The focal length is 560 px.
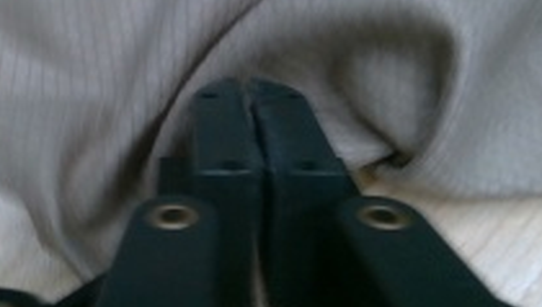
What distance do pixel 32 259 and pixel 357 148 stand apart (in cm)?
6.6

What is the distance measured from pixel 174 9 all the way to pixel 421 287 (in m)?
0.09

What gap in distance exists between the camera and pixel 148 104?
0.10 meters

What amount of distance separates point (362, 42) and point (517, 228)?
0.163 ft

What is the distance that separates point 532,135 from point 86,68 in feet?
0.29

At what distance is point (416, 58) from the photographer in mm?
101

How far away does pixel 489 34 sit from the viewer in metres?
0.10

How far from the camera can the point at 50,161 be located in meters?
0.11

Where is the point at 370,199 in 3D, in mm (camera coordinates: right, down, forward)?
(13, 6, 77)

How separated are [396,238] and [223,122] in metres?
0.03

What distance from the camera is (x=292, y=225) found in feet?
0.26

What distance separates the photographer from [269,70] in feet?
0.35

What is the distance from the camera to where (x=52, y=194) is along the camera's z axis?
11.1 centimetres

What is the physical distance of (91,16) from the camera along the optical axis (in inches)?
4.83

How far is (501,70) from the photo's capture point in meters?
0.11

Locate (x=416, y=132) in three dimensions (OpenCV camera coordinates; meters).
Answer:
(0.025, -0.004, 0.102)

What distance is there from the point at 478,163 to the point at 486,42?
2.1 cm

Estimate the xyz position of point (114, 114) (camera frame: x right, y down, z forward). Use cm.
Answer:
(-3.2, -0.8, 11.3)
